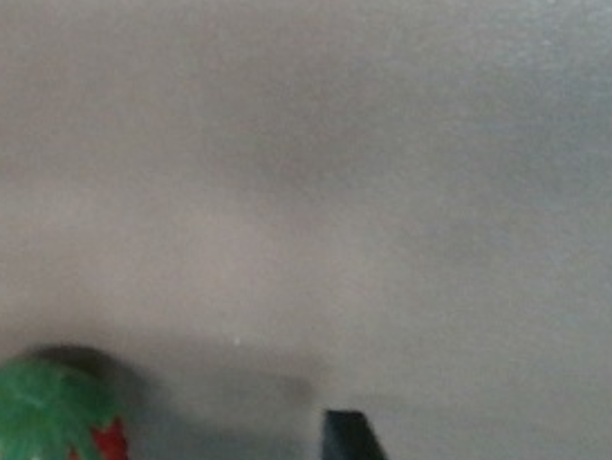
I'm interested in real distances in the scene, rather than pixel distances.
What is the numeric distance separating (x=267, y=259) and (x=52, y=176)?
1.53 inches

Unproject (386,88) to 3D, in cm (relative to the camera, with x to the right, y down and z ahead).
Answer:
(1.3, -2.3, 14.3)

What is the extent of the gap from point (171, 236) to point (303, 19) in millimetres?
42

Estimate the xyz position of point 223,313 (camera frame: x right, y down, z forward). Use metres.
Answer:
(-0.015, 0.014, 0.152)

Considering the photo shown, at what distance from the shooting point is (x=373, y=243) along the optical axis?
0.15 metres

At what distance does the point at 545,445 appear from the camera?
0.17 metres

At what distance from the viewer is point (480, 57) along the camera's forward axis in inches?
5.68

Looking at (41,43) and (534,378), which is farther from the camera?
(534,378)

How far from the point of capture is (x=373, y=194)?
149 millimetres

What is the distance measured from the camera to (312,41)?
138 millimetres

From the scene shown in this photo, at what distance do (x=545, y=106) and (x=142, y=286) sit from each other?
73mm

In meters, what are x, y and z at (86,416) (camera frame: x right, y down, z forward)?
(-0.035, 0.029, 0.138)

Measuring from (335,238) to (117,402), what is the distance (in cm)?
4.7

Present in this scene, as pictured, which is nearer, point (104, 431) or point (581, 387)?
point (104, 431)

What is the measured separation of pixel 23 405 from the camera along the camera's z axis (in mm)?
134

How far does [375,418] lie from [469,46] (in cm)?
6.8

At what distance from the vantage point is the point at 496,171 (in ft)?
0.50

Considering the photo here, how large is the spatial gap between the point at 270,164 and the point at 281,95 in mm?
12

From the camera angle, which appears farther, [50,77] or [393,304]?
[393,304]

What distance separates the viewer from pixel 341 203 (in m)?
0.15

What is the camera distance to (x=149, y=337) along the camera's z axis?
15.2 cm
